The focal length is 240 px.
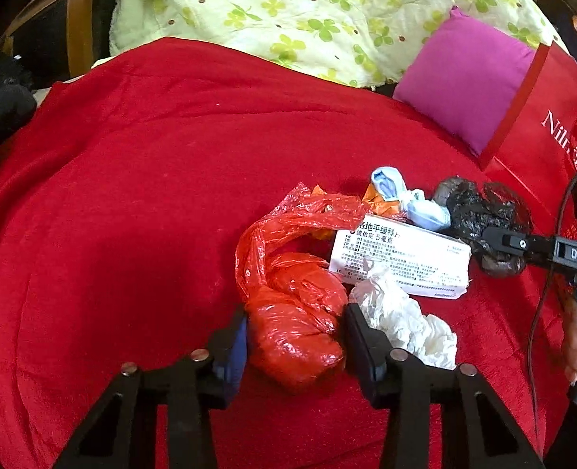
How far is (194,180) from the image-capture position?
19.2cm

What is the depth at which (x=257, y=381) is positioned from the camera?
0.342 ft

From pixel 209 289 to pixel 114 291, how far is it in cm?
6.4

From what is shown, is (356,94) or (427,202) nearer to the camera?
(427,202)

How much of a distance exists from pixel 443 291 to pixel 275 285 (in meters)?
0.106

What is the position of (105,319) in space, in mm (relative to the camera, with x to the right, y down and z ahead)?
(-110, 49, 107)

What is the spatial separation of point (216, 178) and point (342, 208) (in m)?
0.118

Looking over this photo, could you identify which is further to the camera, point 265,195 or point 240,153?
point 240,153

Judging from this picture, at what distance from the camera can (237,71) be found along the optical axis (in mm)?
363

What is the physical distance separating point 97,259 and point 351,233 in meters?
0.169

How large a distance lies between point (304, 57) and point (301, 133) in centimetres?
45.4

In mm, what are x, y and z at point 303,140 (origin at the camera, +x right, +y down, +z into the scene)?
(16, -104, 256)

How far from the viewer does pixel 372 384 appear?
2.38 inches

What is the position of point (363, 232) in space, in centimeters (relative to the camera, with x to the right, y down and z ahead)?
(4.1, -0.1, 12.9)

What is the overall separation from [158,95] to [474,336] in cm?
46.5

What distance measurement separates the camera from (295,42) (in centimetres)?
51.4

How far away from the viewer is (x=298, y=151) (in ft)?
0.790

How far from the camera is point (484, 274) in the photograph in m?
0.168

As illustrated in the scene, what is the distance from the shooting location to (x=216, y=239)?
0.158m

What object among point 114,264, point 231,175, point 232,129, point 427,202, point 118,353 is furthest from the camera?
point 232,129

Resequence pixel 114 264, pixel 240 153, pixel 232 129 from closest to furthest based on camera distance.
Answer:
pixel 114 264
pixel 240 153
pixel 232 129

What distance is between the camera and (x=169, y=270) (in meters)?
0.137

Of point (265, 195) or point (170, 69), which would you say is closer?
point (265, 195)
